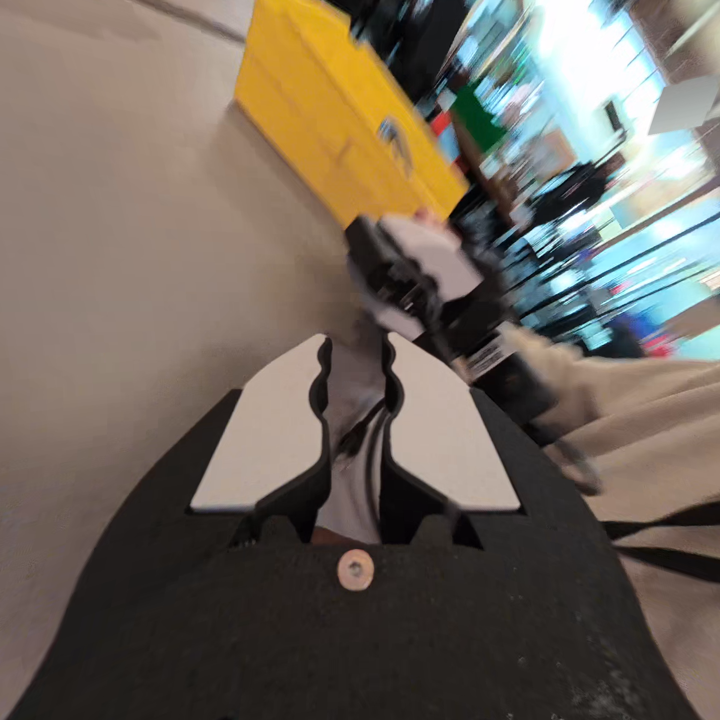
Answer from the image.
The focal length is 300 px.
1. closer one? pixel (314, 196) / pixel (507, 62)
pixel (314, 196)
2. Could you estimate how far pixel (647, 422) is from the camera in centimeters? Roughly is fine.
roughly 35 cm
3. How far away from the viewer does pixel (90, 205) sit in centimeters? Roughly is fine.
roughly 19 cm
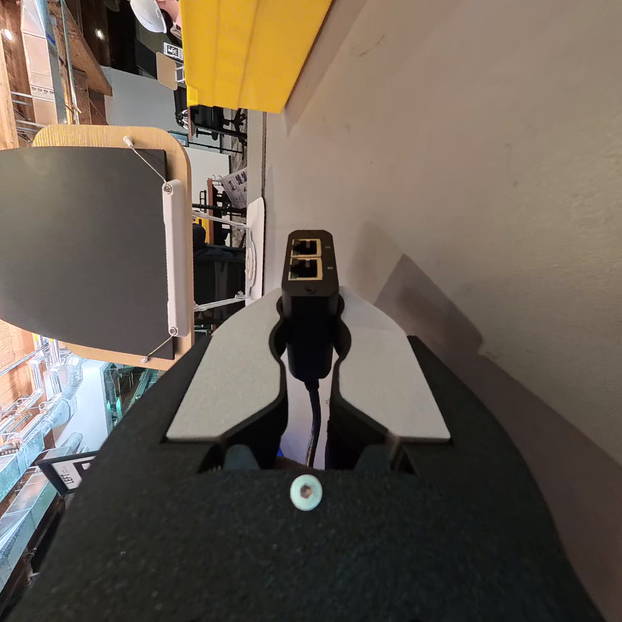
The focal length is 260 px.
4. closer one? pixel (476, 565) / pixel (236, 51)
pixel (476, 565)
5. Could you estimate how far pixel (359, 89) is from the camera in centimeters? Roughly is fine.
roughly 16 cm
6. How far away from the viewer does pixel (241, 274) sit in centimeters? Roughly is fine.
roughly 178 cm
